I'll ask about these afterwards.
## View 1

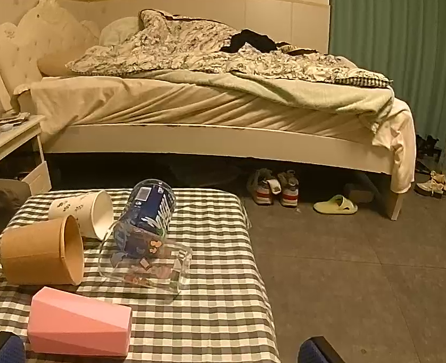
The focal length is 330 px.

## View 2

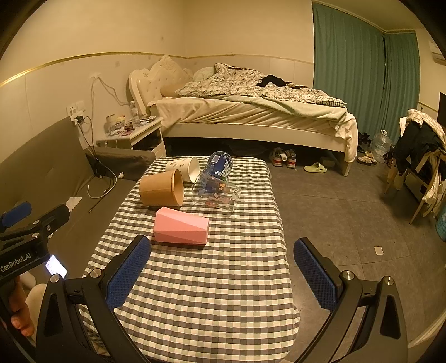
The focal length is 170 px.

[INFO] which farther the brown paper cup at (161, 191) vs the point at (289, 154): the point at (289, 154)
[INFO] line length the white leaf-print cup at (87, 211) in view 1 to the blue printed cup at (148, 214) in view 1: 8.8 cm
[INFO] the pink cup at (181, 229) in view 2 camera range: 28.8 cm
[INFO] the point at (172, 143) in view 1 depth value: 145.9 cm
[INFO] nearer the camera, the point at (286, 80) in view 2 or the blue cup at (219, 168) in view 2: the blue cup at (219, 168) in view 2
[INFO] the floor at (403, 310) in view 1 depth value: 101.7 cm
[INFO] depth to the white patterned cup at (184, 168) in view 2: 43.9 cm
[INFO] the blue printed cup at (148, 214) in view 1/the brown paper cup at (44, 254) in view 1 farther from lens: the blue printed cup
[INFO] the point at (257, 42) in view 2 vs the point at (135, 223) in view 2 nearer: the point at (135, 223) in view 2
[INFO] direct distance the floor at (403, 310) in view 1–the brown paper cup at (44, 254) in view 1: 118.4 cm
